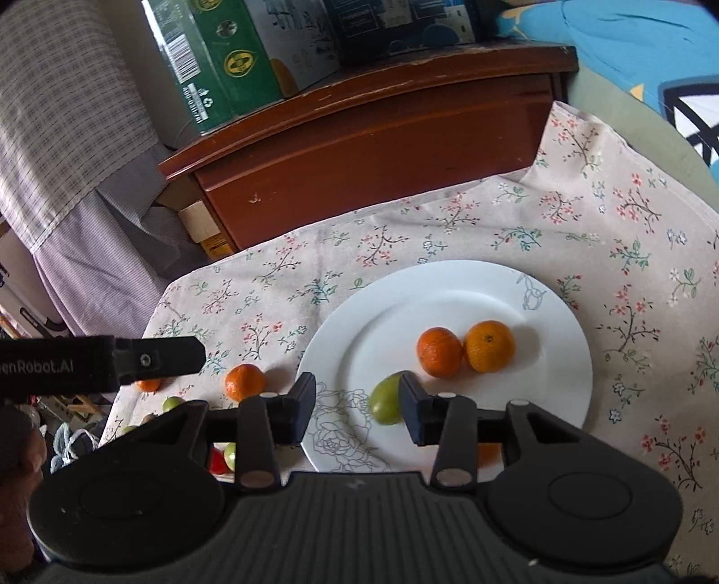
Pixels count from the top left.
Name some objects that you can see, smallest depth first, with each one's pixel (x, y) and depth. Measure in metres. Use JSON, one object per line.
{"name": "green fruit", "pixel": [383, 404], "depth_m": 0.191}
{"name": "orange fruit", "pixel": [490, 346], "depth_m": 0.192}
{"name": "orange fruit", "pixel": [439, 351], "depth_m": 0.201}
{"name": "orange fruit", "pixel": [244, 381], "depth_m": 0.246}
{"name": "green cardboard box", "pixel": [228, 60], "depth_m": 0.253}
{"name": "green fruit", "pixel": [171, 402], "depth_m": 0.255}
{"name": "white plate", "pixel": [372, 337], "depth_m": 0.260}
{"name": "orange fruit", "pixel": [147, 385], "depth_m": 0.296}
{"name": "brown wooden cabinet", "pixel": [393, 128], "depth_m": 0.317}
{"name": "dark blue box", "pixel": [366, 30], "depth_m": 0.420}

